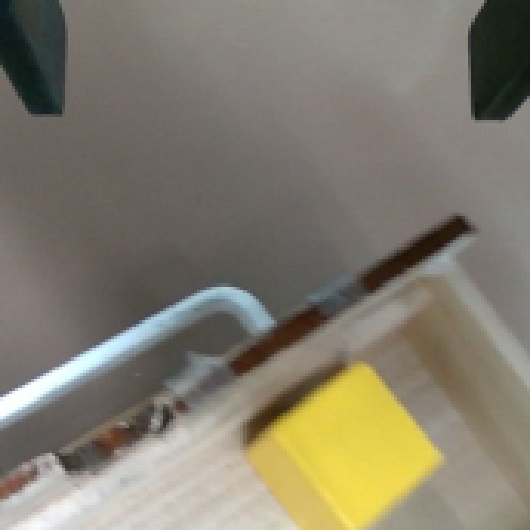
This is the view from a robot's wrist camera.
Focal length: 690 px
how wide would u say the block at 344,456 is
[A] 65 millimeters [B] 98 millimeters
[A] 65 millimeters
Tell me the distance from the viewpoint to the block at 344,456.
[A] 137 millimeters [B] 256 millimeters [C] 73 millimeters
[B] 256 millimeters
